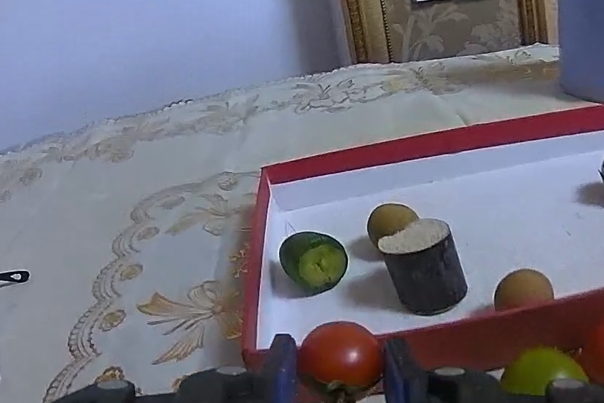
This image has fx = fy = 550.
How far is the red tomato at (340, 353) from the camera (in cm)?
15.2
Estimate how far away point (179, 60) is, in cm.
95.2
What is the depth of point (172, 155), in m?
0.523
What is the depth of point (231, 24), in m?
0.950
